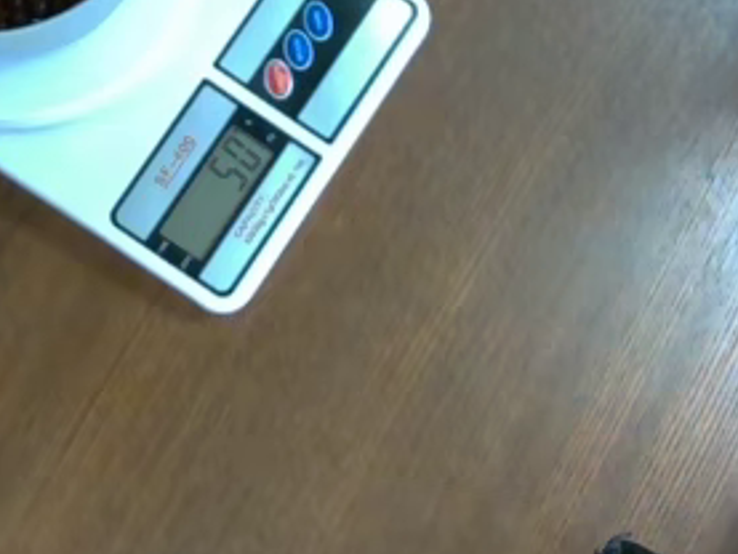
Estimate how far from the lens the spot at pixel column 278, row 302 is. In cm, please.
34.7 cm
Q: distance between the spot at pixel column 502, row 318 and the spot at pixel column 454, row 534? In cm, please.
8.6 cm
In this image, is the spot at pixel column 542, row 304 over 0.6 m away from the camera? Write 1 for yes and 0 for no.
0
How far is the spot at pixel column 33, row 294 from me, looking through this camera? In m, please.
0.332 m
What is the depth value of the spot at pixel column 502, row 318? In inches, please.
14.2 in
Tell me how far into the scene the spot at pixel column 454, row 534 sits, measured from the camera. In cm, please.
34.4 cm
